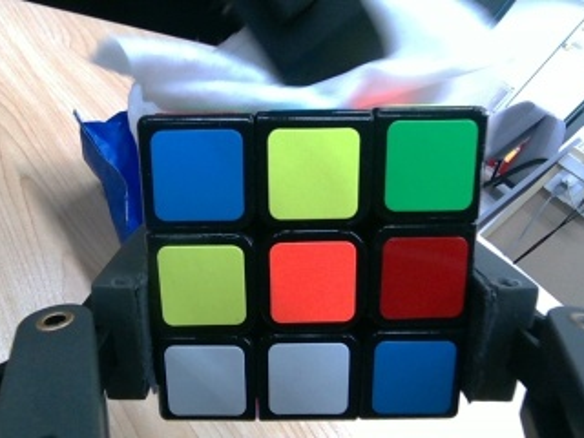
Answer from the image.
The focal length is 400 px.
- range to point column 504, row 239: 154.3 cm.
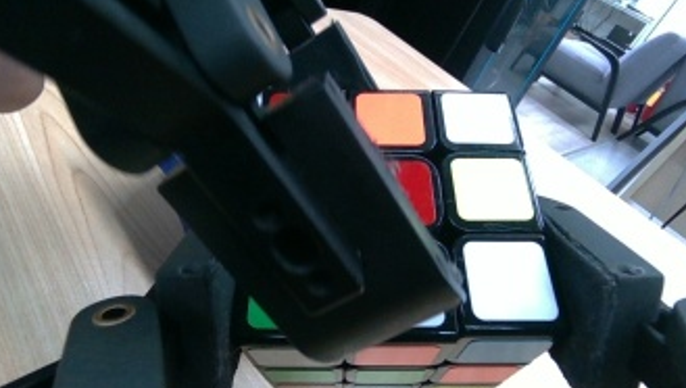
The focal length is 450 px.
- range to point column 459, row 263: 8.2 cm.
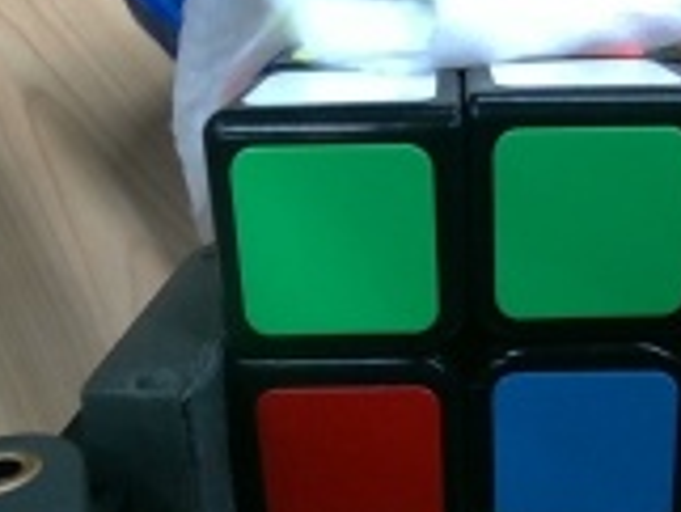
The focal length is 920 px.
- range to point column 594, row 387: 7.3 cm.
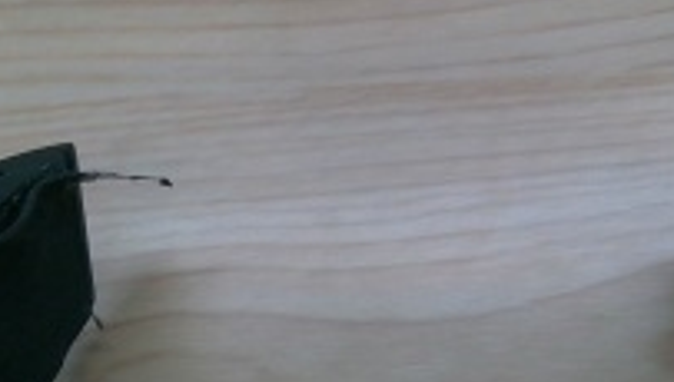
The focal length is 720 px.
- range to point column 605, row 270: 10.2 cm.
